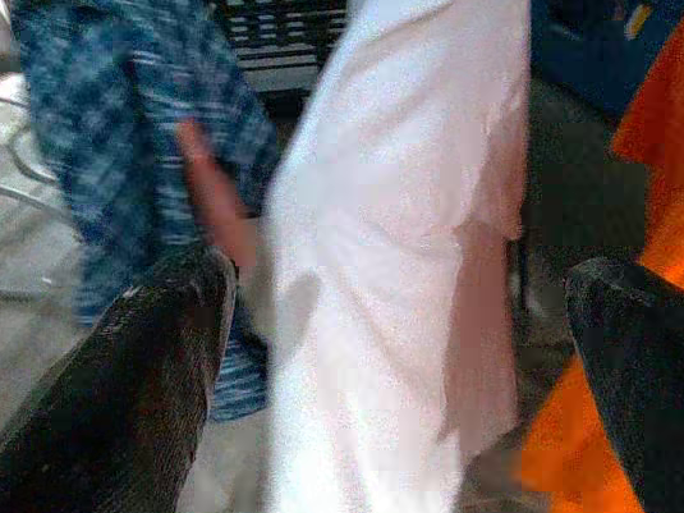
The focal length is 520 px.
Tell me how much more distant the spot at x=513, y=64 is than the spot at x=27, y=412. (in inches) Round it.
=> 13
If I'm looking through this camera, how far away is the spot at x=192, y=395? (in inches) Round it.
=> 3
Tell me the depth offset from the spot at x=676, y=342 to the spot at x=476, y=170. (in inches) Round it.
=> 13
From this vantage point, how far off is the spot at x=70, y=449? (in inches) Round it.
=> 2
